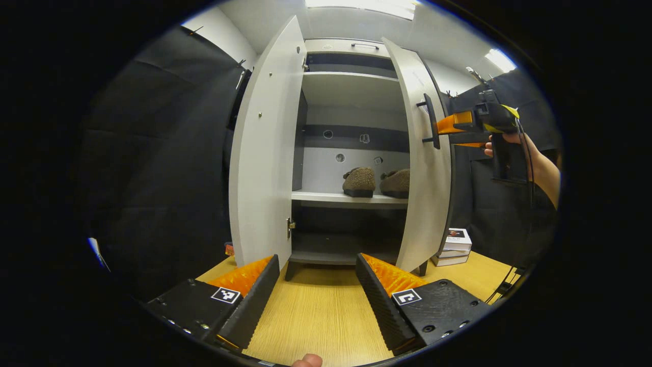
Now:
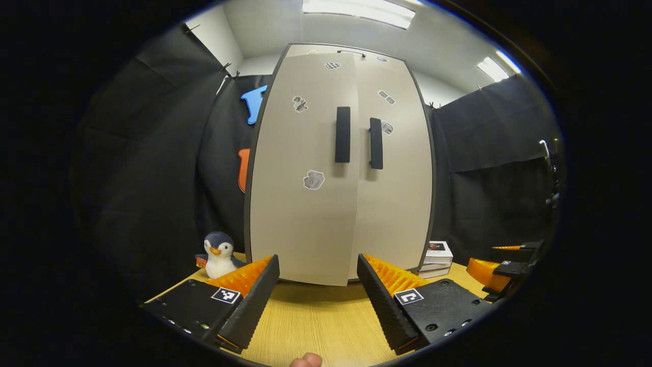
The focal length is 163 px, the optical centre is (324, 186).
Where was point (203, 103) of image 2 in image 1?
[223, 100]
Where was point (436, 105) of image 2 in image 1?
[453, 93]
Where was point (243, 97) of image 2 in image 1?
hidden
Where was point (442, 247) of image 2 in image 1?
[462, 235]
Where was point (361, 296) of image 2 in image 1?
hidden
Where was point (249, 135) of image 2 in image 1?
hidden
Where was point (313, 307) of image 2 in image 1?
[334, 291]
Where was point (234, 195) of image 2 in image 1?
hidden
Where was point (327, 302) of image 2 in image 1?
[349, 286]
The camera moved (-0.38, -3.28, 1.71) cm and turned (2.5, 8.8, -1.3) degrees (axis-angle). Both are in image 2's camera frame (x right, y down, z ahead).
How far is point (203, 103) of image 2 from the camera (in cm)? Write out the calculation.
Same point in image 1: (223, 100)
Lens distortion: too large to triangulate
Depth ~ 59.2 cm
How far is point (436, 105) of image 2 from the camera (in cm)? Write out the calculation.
Same point in image 1: (453, 93)
Lens distortion: too large to triangulate
Depth ~ 92.9 cm
